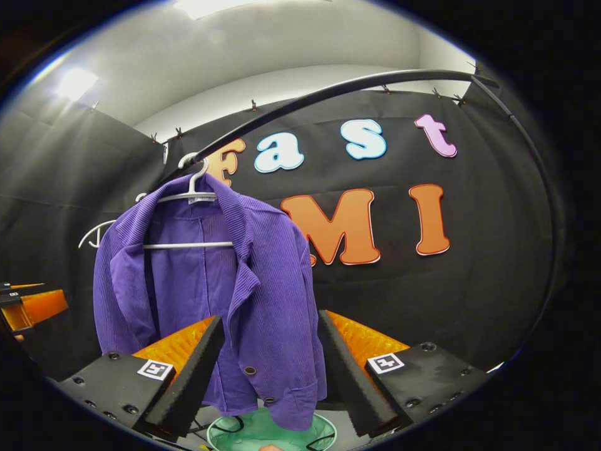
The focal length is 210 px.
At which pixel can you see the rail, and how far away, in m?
[340,89], 0.202 m

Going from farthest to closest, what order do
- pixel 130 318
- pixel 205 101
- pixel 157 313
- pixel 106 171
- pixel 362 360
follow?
pixel 205 101 > pixel 106 171 > pixel 157 313 > pixel 130 318 > pixel 362 360

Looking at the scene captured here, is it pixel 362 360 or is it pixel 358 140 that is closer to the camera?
pixel 362 360

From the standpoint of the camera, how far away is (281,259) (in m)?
0.328

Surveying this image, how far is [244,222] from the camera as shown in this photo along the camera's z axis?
0.305m

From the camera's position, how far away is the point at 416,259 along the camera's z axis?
2.251 ft

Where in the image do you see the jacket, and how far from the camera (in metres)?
[213,294], 0.320 metres

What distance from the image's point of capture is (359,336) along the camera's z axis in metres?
0.103

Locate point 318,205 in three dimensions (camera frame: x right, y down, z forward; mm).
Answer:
(74, -90, 807)

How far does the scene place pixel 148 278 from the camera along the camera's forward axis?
28.1 cm

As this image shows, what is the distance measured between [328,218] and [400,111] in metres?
0.808

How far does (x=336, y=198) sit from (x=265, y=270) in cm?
56.0

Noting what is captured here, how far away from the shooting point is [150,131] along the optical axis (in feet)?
5.653

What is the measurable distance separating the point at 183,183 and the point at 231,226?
0.470 feet

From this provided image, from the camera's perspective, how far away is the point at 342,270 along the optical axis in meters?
0.750

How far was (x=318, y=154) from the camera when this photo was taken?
0.869 m

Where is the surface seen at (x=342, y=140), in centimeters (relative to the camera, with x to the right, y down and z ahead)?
(21.2, -45.0, 86.0)

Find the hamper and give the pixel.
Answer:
(269,432)

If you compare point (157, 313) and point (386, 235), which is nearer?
point (157, 313)

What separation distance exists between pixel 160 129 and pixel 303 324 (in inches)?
102.59
